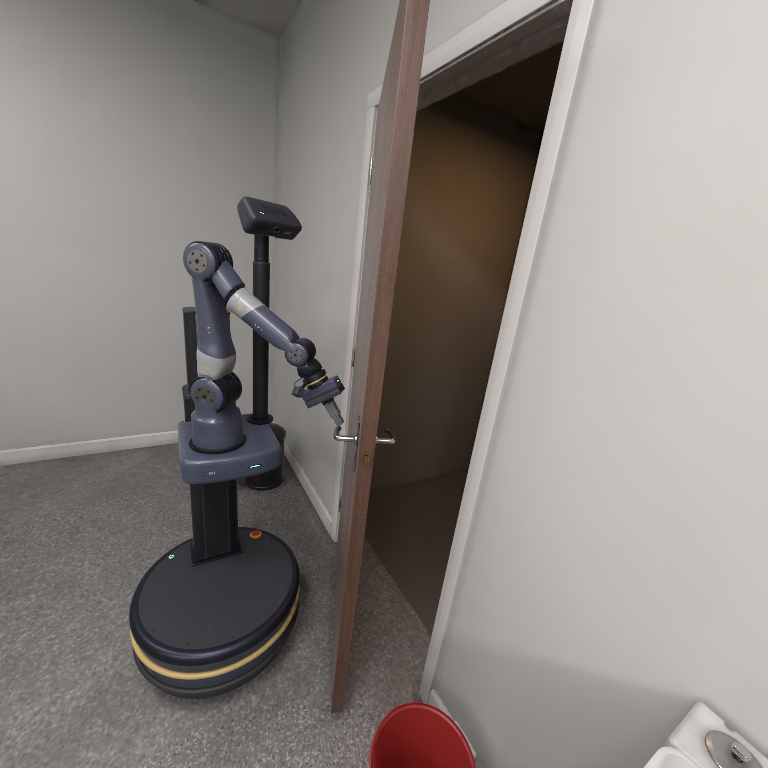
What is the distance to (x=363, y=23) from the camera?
1357mm

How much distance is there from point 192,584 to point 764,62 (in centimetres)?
190.3

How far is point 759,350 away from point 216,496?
1.53 metres

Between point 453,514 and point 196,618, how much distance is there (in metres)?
1.53

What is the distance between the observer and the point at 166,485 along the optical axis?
223.6cm

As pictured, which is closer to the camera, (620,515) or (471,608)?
(620,515)

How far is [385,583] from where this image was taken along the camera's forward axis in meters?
1.74

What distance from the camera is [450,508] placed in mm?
2351

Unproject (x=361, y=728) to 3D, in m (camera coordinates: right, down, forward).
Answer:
(-0.075, 1.148, 1.195)

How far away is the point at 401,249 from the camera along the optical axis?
192.3 cm

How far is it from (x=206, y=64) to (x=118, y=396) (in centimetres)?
211.9

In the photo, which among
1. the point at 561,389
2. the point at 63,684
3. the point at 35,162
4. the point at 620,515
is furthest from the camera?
the point at 35,162

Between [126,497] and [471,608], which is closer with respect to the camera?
[471,608]

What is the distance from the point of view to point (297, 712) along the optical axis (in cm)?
121.6

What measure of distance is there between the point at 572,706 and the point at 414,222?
194.3cm

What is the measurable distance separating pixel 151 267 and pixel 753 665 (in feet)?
9.57

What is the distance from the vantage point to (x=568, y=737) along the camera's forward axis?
80.5cm

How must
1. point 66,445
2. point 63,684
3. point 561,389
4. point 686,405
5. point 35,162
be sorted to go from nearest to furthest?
point 686,405 < point 561,389 < point 63,684 < point 35,162 < point 66,445

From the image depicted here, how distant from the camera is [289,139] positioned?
2.19 metres

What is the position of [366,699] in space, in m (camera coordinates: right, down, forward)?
(-0.062, 1.122, 1.275)

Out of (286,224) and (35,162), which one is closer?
(286,224)

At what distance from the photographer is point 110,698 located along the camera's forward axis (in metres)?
1.19

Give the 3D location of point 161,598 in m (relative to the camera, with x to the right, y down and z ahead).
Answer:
(-0.789, 0.761, 1.272)
